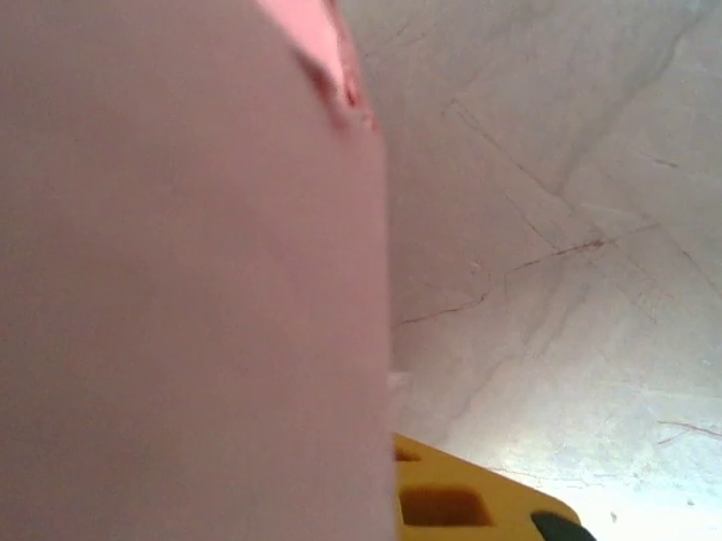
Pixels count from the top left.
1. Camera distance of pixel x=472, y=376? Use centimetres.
15.8cm.
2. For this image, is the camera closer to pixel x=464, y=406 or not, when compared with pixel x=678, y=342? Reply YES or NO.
NO.
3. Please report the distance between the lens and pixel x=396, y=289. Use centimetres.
17.3cm.
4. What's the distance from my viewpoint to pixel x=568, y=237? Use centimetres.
13.5cm.
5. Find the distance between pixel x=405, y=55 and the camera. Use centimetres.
16.4cm.
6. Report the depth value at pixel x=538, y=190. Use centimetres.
13.9cm.
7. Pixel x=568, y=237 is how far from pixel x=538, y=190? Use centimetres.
1.5cm.
